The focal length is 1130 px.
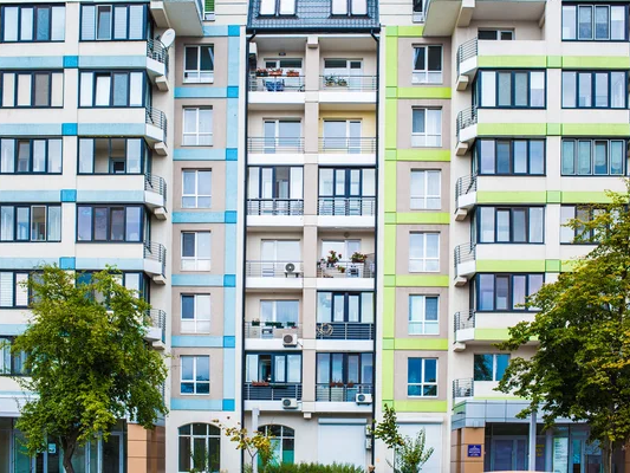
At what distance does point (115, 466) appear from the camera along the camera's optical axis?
4408 cm

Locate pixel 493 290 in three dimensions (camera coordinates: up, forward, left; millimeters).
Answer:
(-2012, 42320, -6675)

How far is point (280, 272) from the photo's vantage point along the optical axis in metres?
46.1

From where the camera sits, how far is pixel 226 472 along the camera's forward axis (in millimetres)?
43825

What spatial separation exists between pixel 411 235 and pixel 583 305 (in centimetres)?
1324

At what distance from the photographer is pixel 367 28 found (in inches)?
1804

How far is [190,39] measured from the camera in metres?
46.2

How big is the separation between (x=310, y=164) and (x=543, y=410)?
14362mm

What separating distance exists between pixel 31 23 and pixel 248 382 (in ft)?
53.8

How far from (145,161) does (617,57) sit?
1839cm

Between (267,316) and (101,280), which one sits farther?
(267,316)

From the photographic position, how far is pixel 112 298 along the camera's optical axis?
35.8 metres

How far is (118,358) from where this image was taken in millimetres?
34591

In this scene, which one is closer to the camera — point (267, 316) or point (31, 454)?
point (31, 454)

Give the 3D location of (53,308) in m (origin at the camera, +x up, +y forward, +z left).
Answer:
(-2.19, 34.61, 8.01)

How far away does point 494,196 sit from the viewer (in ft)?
140

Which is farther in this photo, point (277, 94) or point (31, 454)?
point (277, 94)

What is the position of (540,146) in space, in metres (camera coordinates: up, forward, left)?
(3.43, 42.92, -8.56)

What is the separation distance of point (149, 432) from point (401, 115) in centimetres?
1596

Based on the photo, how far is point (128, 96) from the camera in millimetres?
43022

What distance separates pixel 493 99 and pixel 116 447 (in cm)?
1985
